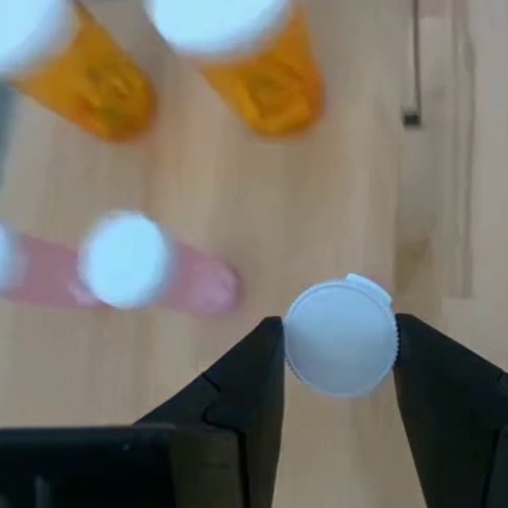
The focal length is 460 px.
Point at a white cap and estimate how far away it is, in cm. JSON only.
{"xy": [340, 332], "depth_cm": 9.6}
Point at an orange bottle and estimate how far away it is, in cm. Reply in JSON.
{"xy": [240, 37], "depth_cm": 13.0}
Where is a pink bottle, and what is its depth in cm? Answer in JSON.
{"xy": [143, 268], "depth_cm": 12.6}
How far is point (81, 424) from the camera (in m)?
0.188
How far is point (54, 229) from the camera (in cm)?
21.0
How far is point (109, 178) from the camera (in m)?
0.208
